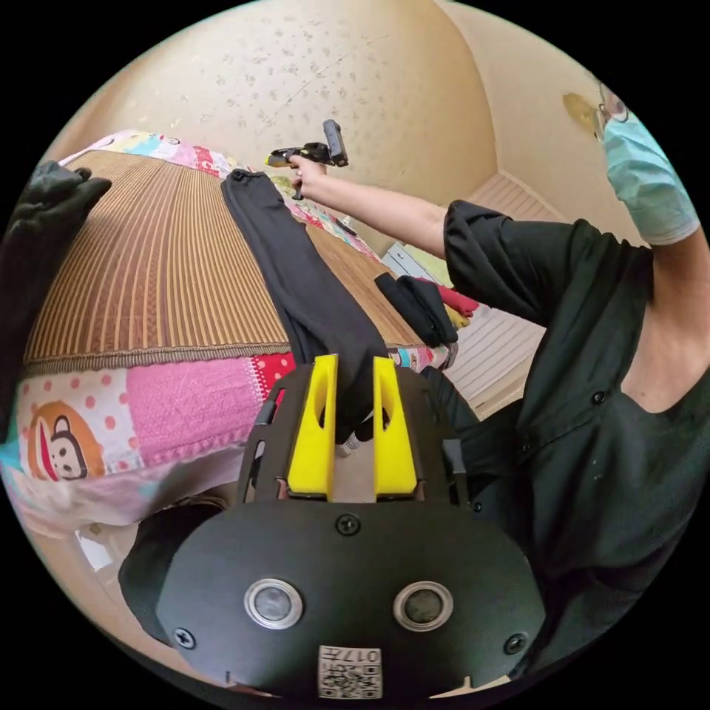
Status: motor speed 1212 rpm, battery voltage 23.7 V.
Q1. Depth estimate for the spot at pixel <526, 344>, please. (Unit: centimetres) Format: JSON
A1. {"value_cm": 206}

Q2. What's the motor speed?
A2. The motor speed is 1212 rpm.

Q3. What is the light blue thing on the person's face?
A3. A disposable face mask.

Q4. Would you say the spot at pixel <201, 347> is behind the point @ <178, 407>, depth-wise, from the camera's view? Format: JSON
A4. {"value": true}

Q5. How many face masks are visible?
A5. There is one face mask visible.

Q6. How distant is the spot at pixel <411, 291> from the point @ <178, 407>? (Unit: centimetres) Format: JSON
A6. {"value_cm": 84}

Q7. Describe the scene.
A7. A person dressed in black stands beside a bed in a room with pale walls, reaching across it with a hand-held device. Dark trousers are laid out over a striped brown mat on the bed, with colorful patterned fabric showing around the edges. More folded clothes are piled near the far end of the bed.

